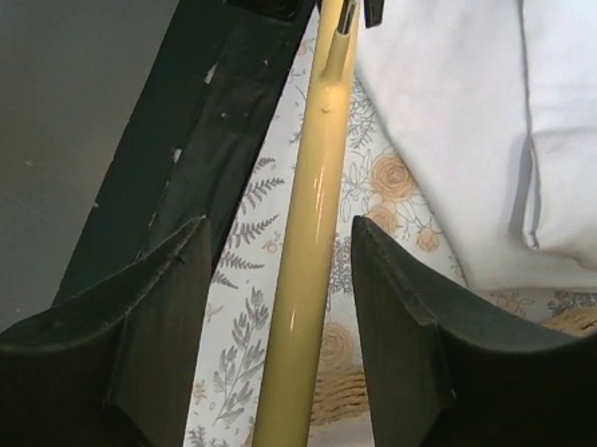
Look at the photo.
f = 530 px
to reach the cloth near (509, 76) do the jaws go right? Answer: yes
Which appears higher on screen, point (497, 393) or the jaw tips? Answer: the jaw tips
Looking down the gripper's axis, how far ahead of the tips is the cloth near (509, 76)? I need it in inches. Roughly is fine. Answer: 10 inches
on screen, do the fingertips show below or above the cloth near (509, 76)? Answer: below
